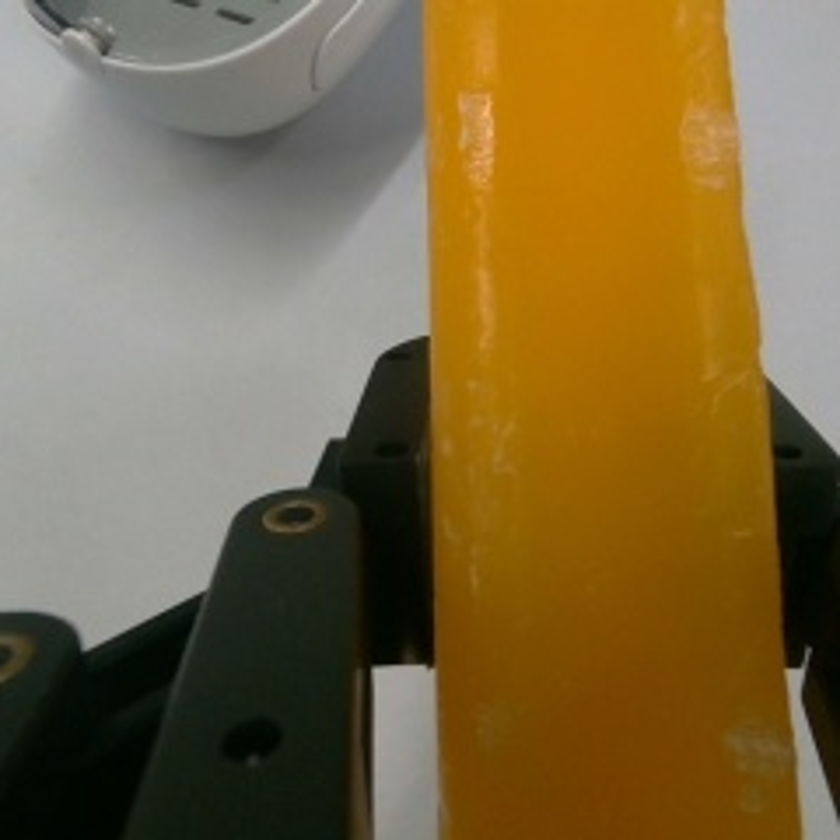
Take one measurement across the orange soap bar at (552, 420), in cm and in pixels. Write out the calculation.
Physical size ≈ 3.3 cm
Endpoints: (430, 424), (763, 415)
Size in the image = √((763 - 430)² + (424 - 415)²) = 333 px
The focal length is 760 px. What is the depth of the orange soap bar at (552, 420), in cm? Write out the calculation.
Depth = focal length × physical size / size in the image = 760 × 3.3 / 333 = 7.5 cm
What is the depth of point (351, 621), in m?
0.063
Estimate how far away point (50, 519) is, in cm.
18.5
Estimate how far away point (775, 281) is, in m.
0.221
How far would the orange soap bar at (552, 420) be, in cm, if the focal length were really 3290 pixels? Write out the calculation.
Depth = focal length × physical size / size in the image = 3290 × 3.3 / 333 = 32.6 cm
